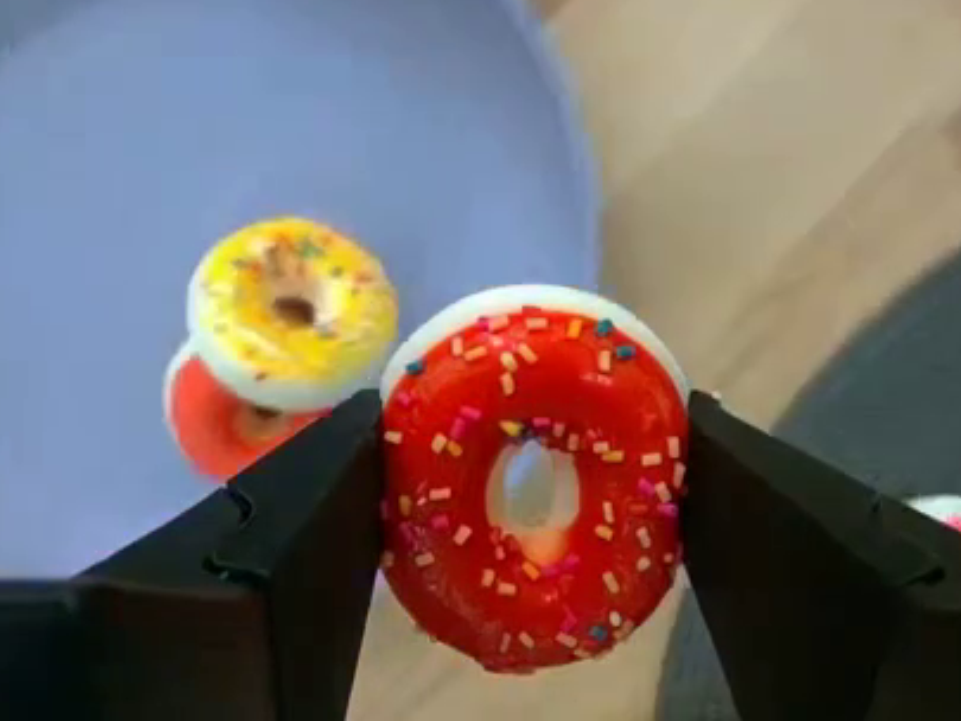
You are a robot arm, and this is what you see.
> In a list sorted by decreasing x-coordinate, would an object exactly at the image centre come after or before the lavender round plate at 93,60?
before
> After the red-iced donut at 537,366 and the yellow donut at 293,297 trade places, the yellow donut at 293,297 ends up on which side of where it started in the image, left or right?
right
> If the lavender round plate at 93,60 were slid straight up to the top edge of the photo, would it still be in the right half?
no
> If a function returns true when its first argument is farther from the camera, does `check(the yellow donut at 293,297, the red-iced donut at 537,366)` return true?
yes
